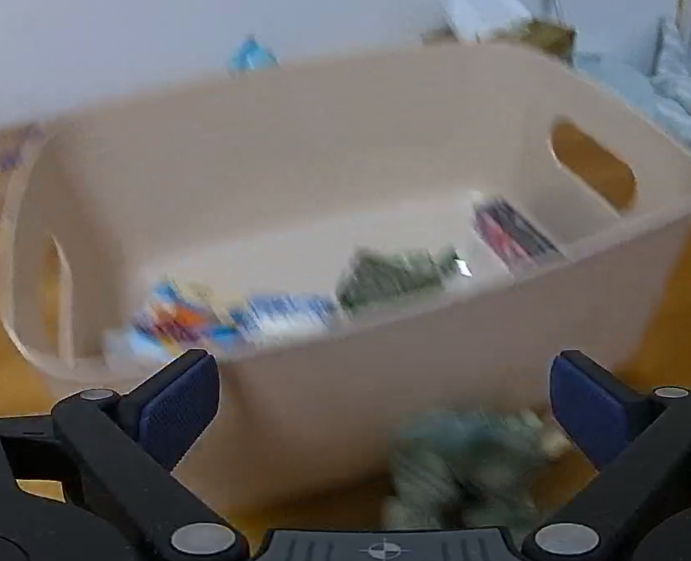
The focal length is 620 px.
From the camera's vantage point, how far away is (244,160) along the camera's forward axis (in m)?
0.367

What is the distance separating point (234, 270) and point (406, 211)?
123 millimetres

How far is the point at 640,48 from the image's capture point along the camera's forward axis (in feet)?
2.458

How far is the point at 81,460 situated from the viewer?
3.22 inches

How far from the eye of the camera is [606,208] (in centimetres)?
32.3

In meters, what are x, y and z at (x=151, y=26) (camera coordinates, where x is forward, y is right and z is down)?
(0.559, -0.199, -0.249)

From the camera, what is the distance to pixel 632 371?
1.019 ft

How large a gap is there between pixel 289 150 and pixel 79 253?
5.59 inches

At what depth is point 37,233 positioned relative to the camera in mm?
268

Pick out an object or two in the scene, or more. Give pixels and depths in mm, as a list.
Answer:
- beige bin [628,250]: 218 mm

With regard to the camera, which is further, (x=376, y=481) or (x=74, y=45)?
(x=74, y=45)

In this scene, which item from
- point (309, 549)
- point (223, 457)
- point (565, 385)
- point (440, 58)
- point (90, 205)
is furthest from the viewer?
point (440, 58)

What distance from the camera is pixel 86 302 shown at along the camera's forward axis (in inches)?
12.12

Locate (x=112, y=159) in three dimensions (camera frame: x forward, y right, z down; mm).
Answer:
(329, -134, -66)

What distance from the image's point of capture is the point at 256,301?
0.332m

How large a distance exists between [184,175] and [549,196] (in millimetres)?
225

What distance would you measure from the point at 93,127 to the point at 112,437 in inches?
10.68

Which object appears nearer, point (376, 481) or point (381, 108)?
point (376, 481)
